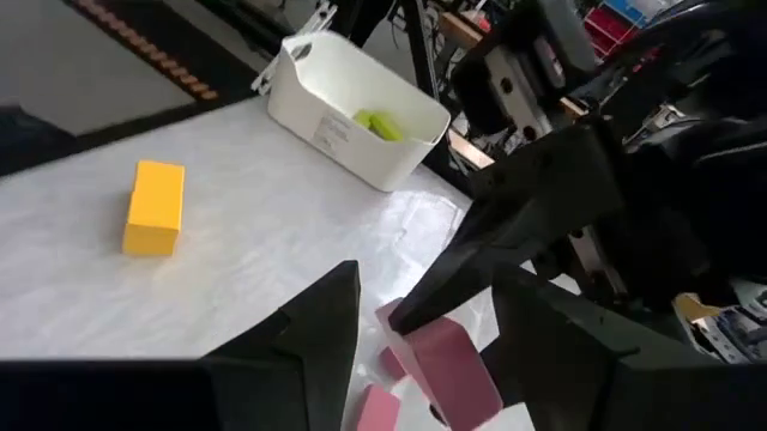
| Camera frame vertical offset sign from the tool axis for the pink block @ x=452, y=362 | down |
